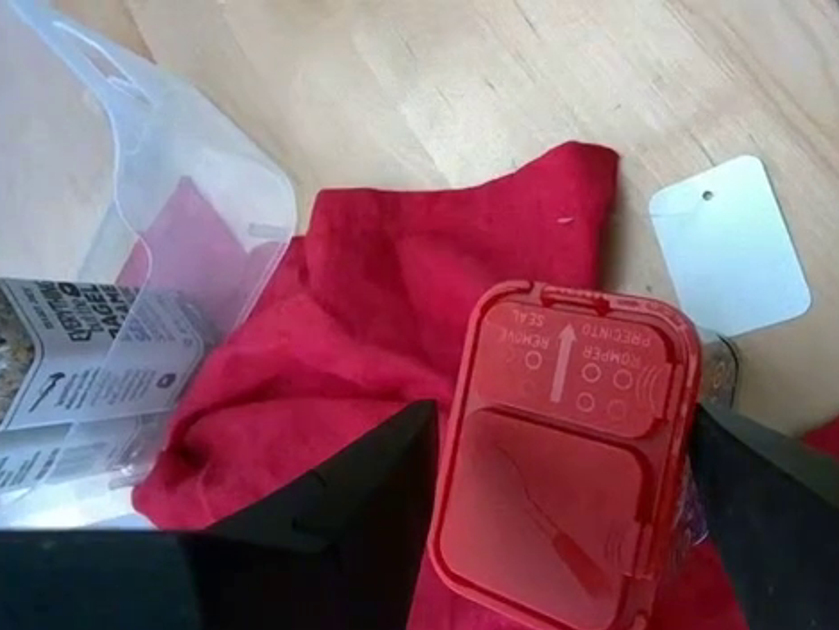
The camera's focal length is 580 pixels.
how long is the white tag at (728,242) actually, not in the image
A rough figure will do.

5 cm.

Please compute the straight-line distance between the small red tin at (567,455) and the white tag at (728,242). A rough figure will do.

10 cm.

Report the depth value at the white tag at (728,242). A rough figure will do.

17 cm.

